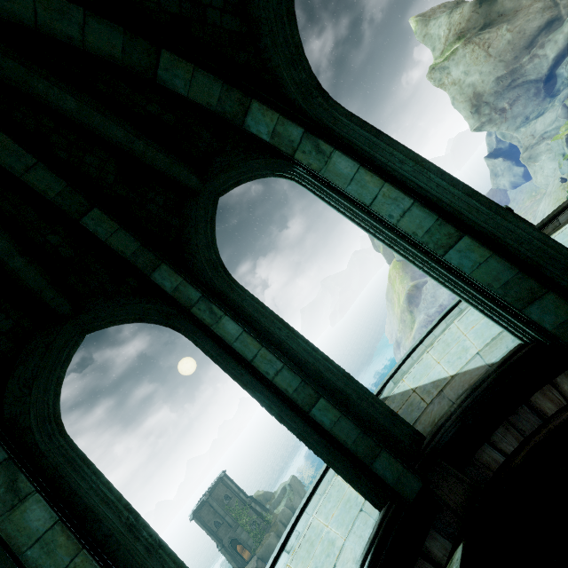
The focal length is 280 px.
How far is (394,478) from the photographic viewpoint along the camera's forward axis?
430 cm

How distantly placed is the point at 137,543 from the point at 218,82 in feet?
20.4

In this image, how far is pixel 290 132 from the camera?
13.6ft

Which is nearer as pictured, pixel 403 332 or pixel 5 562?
pixel 5 562

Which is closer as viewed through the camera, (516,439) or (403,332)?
(516,439)

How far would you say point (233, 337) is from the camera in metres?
4.85

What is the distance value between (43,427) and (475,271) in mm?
6369

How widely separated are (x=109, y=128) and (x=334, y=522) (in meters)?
8.08

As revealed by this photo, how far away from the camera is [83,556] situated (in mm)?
3166

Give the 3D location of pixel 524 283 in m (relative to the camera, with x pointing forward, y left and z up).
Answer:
(3.63, -3.07, 0.01)

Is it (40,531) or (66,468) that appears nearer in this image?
(40,531)

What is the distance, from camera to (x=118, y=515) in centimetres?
372

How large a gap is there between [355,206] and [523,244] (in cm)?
226

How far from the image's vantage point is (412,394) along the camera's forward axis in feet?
21.1

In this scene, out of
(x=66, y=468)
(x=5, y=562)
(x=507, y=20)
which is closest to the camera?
(x=5, y=562)

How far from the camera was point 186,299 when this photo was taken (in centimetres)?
489

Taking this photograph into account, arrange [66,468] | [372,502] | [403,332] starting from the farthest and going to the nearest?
[403,332]
[372,502]
[66,468]

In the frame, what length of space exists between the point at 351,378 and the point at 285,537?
493cm

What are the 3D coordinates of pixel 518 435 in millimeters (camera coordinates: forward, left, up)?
(4055, -3351, -2160)

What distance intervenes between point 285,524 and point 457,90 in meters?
64.3

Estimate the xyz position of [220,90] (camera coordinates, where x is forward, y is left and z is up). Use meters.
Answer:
(4.04, 0.90, 2.76)

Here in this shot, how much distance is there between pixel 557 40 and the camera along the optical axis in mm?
29719

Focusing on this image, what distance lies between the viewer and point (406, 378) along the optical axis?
731 cm
